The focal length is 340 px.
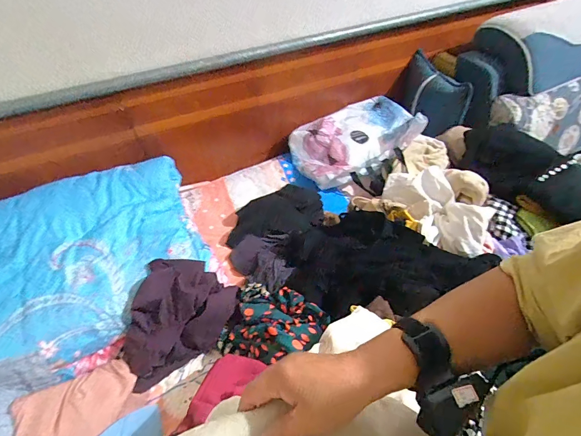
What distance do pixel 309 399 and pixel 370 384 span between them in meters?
0.05

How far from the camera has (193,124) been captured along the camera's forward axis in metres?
1.11

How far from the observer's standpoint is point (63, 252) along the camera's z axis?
86.4 centimetres

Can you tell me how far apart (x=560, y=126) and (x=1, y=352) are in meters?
1.69

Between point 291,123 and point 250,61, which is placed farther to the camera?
point 291,123

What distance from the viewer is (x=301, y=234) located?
99.9 cm

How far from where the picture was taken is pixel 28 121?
0.96m

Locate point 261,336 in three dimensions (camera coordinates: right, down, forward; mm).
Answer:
(-65, 267, 773)

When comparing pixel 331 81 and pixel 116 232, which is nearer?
pixel 116 232

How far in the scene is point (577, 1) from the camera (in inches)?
40.47

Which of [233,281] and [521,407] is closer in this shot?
[521,407]

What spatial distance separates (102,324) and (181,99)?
0.63 m

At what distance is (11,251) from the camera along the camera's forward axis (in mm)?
873

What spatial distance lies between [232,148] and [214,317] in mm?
629

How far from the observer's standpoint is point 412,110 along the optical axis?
1236 mm

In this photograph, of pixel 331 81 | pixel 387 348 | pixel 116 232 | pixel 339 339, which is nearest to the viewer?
pixel 387 348

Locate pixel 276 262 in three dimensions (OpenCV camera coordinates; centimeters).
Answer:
(-3.7, 12.7, 96.6)

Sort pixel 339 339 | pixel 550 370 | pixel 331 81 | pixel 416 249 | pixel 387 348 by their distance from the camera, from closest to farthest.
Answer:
1. pixel 550 370
2. pixel 387 348
3. pixel 339 339
4. pixel 416 249
5. pixel 331 81

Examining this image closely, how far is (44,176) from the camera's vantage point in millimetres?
1067

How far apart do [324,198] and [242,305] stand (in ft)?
1.48

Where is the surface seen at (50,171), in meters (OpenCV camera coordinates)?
(-0.712, -0.140, 1.064)

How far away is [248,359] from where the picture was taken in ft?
2.50

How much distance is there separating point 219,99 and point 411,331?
95.3 cm
